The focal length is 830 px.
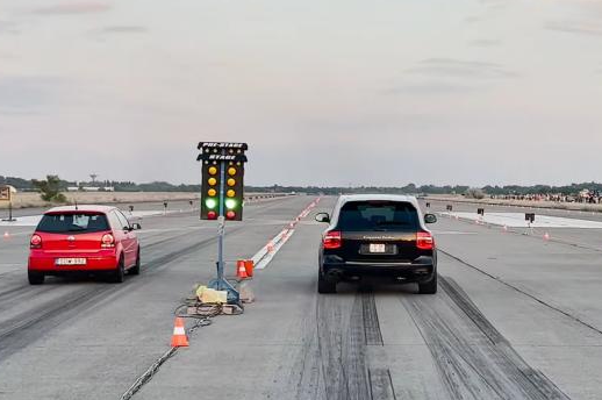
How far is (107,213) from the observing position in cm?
1702

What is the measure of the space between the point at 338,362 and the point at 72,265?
28.8 feet

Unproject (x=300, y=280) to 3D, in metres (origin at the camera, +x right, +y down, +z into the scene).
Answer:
(-0.01, 1.69, 17.43)

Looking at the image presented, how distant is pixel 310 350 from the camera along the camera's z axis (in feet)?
31.5

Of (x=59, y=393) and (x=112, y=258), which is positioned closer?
(x=59, y=393)

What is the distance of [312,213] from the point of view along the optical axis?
68174 mm

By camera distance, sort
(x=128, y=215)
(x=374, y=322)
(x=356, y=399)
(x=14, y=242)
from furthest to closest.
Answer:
(x=128, y=215), (x=14, y=242), (x=374, y=322), (x=356, y=399)

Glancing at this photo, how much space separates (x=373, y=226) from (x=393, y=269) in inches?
34.1

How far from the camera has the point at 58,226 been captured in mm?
16656

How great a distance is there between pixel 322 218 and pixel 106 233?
4283mm

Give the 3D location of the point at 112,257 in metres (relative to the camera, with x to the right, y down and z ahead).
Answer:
(-3.71, 1.13, 16.45)

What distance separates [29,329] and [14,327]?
1.12 ft

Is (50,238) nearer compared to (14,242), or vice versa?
(50,238)

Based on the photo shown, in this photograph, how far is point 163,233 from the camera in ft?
119

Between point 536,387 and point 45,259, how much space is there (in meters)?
11.2

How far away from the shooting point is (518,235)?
36.2 meters

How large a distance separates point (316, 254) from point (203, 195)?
10913 mm

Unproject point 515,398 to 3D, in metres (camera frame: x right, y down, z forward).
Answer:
(1.90, 1.76, 7.39)

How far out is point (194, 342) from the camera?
10.2 m

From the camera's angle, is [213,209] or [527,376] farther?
[213,209]

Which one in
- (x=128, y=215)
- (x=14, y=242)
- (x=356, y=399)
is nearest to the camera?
(x=356, y=399)

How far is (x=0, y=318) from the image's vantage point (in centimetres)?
1221

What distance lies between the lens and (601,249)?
27.9m
